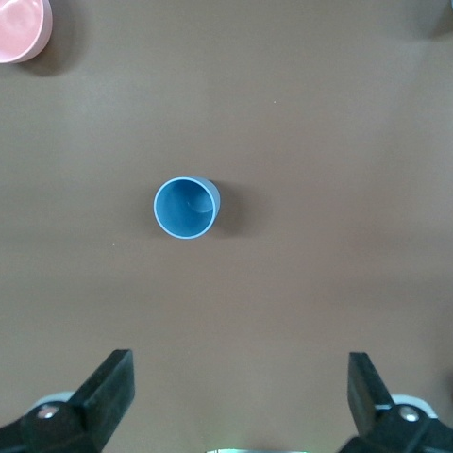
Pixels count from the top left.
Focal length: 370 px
Input: How far must the end effector move forward until its tips are level with the dusky blue cup at (187, 202)?
Output: 15.7 inches
Input: To aim at the dusky blue cup at (187, 202), where should the TCP go, across and up or down?
Output: left by 4.3 inches and up by 2.1 inches
